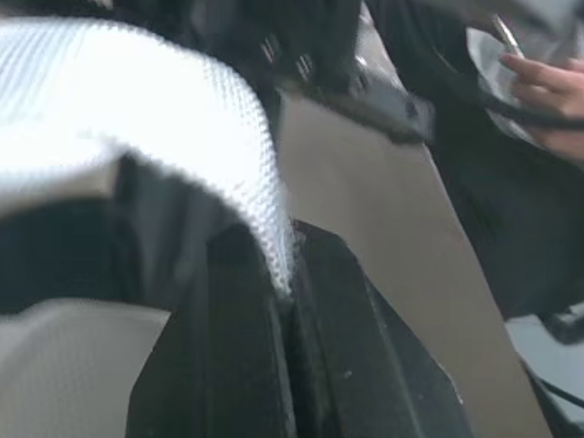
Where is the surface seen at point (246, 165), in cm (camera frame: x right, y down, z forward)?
(-0.5, -0.7, 7.8)

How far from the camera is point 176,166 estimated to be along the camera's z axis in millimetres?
72

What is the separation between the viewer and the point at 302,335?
0.07m

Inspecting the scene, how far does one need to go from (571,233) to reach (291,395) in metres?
0.84

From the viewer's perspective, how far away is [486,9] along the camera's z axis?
109 millimetres

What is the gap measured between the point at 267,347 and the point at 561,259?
0.85 meters

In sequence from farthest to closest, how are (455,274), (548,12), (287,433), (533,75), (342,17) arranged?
(533,75) > (455,274) > (342,17) > (548,12) > (287,433)

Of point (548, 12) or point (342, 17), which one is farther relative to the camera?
point (342, 17)

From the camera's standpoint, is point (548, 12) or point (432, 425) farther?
point (548, 12)

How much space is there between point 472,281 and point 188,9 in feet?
0.54

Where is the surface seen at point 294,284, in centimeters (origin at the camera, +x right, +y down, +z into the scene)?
(0.0, 0.7, 7.5)

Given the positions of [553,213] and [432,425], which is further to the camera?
[553,213]

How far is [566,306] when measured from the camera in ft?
2.93

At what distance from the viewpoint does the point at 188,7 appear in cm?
13.7

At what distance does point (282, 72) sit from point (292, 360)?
0.08 m

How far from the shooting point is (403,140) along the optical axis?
17.6 centimetres

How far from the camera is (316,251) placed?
78 mm

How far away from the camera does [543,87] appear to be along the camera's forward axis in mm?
747

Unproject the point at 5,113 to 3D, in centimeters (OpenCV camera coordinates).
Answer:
(-3.0, -1.1, 6.5)

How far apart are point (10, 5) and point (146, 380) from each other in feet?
0.33

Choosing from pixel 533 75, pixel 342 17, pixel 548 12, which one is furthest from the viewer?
pixel 533 75

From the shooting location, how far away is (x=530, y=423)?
0.743ft
